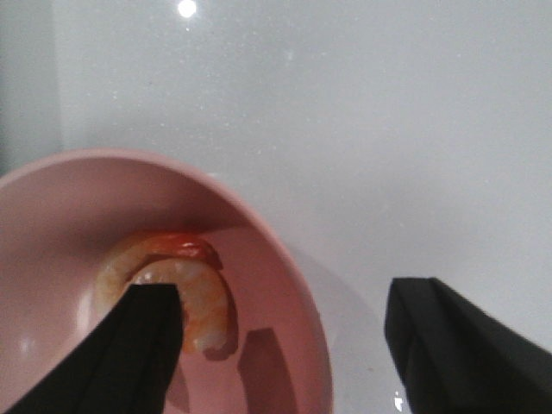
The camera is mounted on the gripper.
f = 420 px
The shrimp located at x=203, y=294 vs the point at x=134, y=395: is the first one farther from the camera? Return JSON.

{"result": true}

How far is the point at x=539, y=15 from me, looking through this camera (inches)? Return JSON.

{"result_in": 6.4}

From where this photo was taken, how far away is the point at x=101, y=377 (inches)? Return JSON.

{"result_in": 3.2}

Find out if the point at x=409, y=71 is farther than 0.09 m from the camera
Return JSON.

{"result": true}

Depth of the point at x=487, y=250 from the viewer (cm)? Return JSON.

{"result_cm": 16.2}

